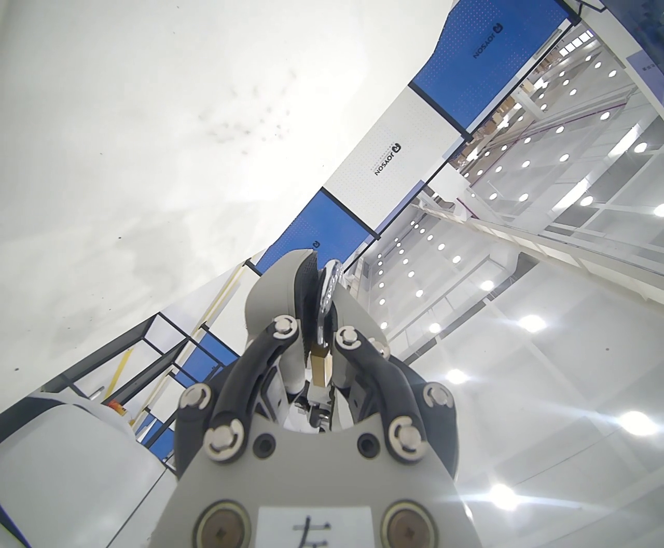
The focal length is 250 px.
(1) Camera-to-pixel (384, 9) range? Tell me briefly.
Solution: Somewhere near 0.20 meters.
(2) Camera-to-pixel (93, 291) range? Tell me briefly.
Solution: Somewhere near 0.19 meters.
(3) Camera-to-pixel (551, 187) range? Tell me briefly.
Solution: Somewhere near 8.46 meters.
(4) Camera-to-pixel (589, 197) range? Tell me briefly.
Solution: Somewhere near 7.38 meters.
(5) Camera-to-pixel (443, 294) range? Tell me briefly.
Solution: Somewhere near 9.74 meters.
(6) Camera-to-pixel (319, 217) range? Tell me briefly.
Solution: Somewhere near 3.22 meters.
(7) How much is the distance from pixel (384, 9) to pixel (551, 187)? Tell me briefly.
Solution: Roughly 11.99 meters in a straight line.
